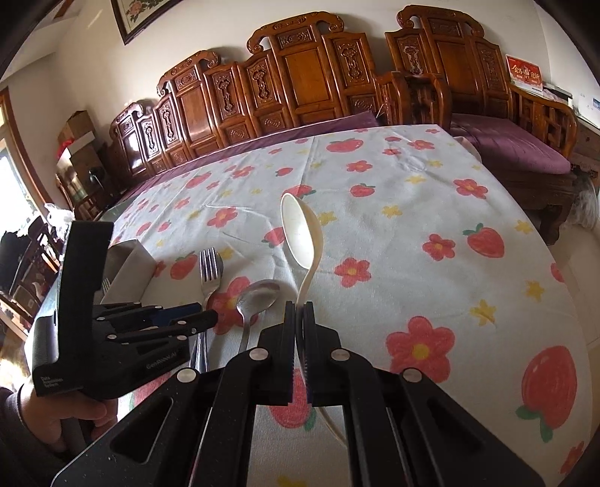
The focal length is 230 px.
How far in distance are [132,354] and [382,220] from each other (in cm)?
26.9

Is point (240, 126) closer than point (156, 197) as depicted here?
No

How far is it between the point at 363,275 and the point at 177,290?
0.23 m

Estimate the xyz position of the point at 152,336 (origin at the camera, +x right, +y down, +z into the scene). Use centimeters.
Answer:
(-10.2, 5.9, 13.1)

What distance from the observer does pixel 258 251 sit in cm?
27.8

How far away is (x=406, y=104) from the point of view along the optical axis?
19.01 inches

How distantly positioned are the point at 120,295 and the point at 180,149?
1397 mm

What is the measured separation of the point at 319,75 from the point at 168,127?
1038mm

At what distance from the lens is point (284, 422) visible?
0.446 feet

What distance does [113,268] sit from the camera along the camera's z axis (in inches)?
12.94

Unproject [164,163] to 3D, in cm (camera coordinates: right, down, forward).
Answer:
(-96.5, -64.1, 137.3)

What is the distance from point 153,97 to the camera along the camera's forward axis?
1.12 meters

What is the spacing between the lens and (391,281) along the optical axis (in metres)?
0.20

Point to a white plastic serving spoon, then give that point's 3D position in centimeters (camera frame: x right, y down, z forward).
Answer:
[300, 231], at (0.1, -1.5, 16.5)

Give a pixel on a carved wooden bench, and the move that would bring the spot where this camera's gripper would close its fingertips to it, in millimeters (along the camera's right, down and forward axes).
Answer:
(300,75), offset (7, -942, 795)

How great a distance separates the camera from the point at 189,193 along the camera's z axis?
1.667 ft

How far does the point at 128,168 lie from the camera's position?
1.46 m

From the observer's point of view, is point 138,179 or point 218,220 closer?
point 218,220

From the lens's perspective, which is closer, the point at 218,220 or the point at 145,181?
the point at 218,220
